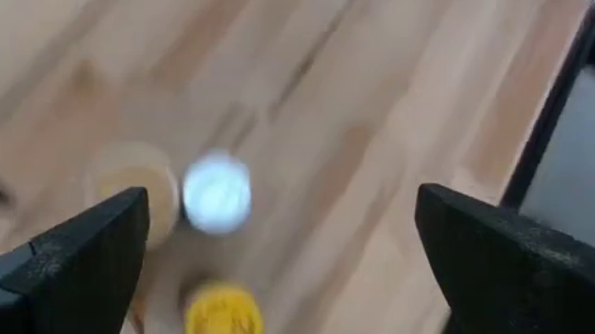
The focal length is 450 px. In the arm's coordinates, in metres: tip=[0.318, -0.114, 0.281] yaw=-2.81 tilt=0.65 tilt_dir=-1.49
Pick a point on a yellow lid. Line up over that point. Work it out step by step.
Yellow lid: at (221, 325)
Where the gripper would land: (187, 240)
Offset right in the image: about 0.014 m
Offset up in the image: about -0.052 m
Image right, in the arm's axes = (cos(yaw), sin(yaw)) = (cos(-2.81), sin(-2.81)) = (-0.946, -0.326)
Image up, in the arm's axes = (-sin(yaw), cos(yaw)) = (0.326, -0.946)
Move = offset right * image right + offset up * image up = 0.014 * (-0.946, -0.326) + (-0.052) * (0.326, -0.946) = (-0.030, 0.045) m
New position = tip + move = (0.318, -0.114) + (-0.030, 0.045) = (0.288, -0.069) m
Length of the move = sqrt((-0.030)^2 + 0.045^2) = 0.054 m
Already lined up (within 0.02 m)? 0.054 >= 0.02, so no
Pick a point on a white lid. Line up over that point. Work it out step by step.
White lid: at (215, 193)
Where the gripper would land: (187, 240)
Offset right in the image: about 0.008 m
Offset up in the image: about 0.026 m
Image right, in the arm's axes = (cos(yaw), sin(yaw)) = (cos(-2.81), sin(-2.81)) = (-0.946, -0.326)
Image up, in the arm's axes = (-sin(yaw), cos(yaw)) = (0.326, -0.946)
Move = offset right * image right + offset up * image up = 0.008 * (-0.946, -0.326) + 0.026 * (0.326, -0.946) = (0.001, -0.027) m
New position = tip + move = (0.318, -0.114) + (0.001, -0.027) = (0.319, -0.141) m
Length of the move = sqrt(0.001^2 + (-0.027)^2) = 0.027 m
Already lined up (within 0.02 m)? 0.027 >= 0.02, so no
